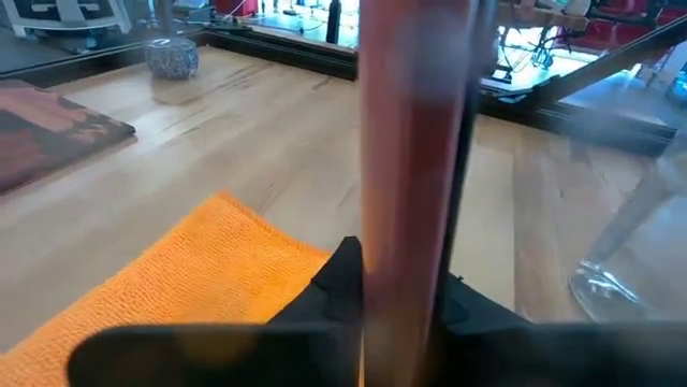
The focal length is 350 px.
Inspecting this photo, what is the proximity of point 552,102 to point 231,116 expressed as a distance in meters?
0.41

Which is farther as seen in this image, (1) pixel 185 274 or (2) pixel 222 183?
(2) pixel 222 183

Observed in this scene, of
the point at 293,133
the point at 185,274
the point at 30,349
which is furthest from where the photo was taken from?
the point at 293,133

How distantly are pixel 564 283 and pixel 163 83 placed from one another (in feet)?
1.60

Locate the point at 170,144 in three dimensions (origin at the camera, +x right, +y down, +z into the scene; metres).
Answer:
(-0.168, -0.050, 0.329)

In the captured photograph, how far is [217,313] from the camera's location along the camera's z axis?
0.18 metres

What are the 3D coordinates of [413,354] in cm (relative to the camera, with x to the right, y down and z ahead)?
(1.5, 3.4, 7.5)

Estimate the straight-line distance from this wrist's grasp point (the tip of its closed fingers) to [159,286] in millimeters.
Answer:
138

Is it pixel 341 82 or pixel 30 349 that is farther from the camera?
pixel 341 82

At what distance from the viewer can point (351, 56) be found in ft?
1.89

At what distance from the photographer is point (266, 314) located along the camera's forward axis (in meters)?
0.19

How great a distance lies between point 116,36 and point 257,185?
2.60 m

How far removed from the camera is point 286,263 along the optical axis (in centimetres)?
21.3

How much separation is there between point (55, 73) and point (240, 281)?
1.293ft

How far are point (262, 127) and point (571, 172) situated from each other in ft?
1.15

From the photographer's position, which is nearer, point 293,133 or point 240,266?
point 240,266

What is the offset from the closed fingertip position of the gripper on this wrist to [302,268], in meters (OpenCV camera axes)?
(-0.037, 0.024, 0.103)

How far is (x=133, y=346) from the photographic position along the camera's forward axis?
35 mm

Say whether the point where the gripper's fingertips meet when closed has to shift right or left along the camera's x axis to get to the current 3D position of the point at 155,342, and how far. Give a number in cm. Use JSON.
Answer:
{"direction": "left", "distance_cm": 3.0}

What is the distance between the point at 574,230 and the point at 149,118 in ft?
1.40

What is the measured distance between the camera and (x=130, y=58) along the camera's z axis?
479 millimetres

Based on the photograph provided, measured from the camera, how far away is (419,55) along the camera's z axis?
0.05m

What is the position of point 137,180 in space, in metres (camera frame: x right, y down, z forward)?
(-0.168, -0.014, 0.277)

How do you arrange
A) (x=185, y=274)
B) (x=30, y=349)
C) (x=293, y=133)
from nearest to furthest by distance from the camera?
(x=30, y=349) → (x=185, y=274) → (x=293, y=133)

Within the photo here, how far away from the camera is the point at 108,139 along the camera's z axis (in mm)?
313

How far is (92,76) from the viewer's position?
1.421 feet

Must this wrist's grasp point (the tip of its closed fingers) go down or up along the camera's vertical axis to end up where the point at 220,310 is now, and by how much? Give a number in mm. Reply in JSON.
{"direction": "down", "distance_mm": 41}
